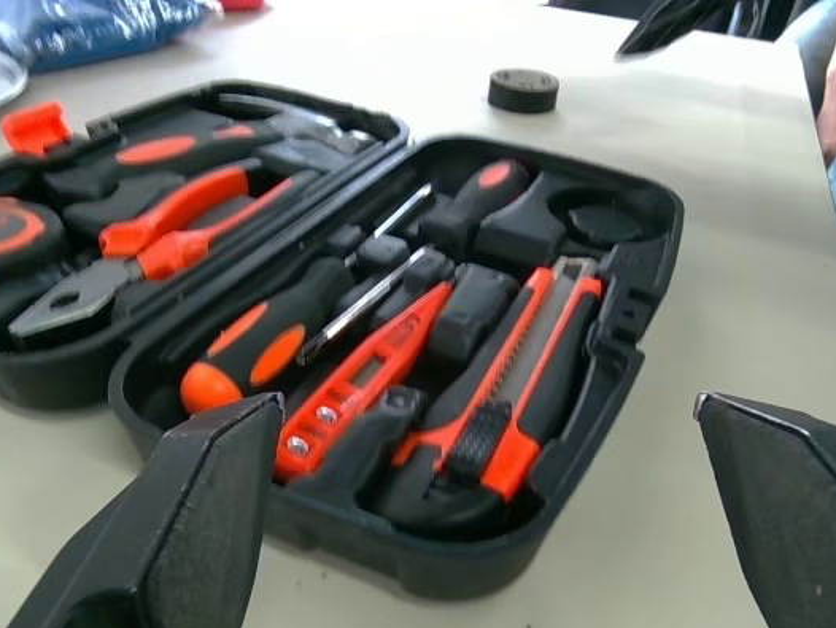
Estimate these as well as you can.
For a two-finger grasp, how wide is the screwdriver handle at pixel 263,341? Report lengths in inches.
Probably around 0.9 inches.
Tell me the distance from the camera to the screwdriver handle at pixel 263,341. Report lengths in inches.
8.3 inches, roughly.
